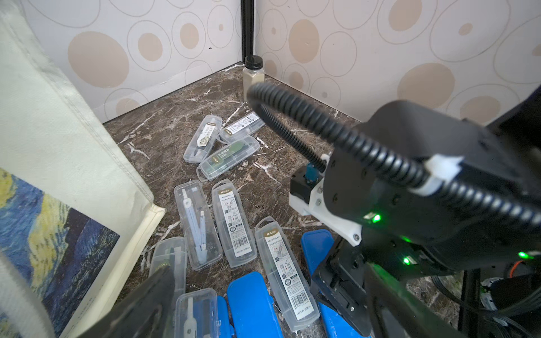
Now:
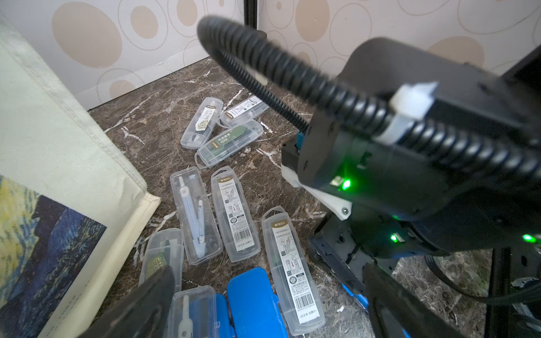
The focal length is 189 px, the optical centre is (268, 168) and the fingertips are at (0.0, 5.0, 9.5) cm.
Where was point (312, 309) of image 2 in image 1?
[307, 305]
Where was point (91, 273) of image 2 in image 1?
[105, 278]
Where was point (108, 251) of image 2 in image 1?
[119, 258]
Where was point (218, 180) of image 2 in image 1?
[218, 192]
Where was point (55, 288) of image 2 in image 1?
[78, 289]
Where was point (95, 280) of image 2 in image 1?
[108, 284]
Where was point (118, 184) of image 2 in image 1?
[130, 197]
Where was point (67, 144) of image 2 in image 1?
[93, 164]
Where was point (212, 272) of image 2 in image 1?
[213, 277]
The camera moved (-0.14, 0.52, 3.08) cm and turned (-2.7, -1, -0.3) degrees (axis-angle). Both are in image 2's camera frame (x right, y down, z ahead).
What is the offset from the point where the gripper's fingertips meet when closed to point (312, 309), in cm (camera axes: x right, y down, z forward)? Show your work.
In image 1: (307, 305)
Lens distortion: small, but non-square pixels can throw off triangulation
Depth by eye ≈ 21.0 cm
Right of the camera ≈ 5.0 cm
Down from the camera ≈ 14.7 cm
From the fingertips = (right, down, depth) - fingertips = (5.0, 14.7, 21.0) - (0.0, 5.0, 9.5) = (5.0, 9.7, 11.5) cm
Between the fingers? no
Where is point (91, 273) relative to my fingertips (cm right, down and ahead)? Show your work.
In image 1: (105, 278)
Lens distortion: small
With the camera's turn undone = (105, 278) rotated by (2.7, 1, 0.3) degrees = (114, 264)
Parallax in x = 114 - 91 = 23 px
Pixels from centre = 114 - 268 = -154 px
Depth = (focal length * move right - pixels from centre * move ahead) / parallax = (189 * (-0.14) - (-154) * 3.08) / 23 = (-26.46 - (-474.32)) / 23 = 447.86 / 23 = 19.5 cm
Right of the camera ≈ -18.2 cm
Down from the camera ≈ 10.2 cm
From the fingertips = (right, down, depth) - fingertips = (-18.2, 10.2, 19.5) - (0.0, 5.0, 9.5) = (-18.2, 5.2, 10.0) cm
Between the fingers? no
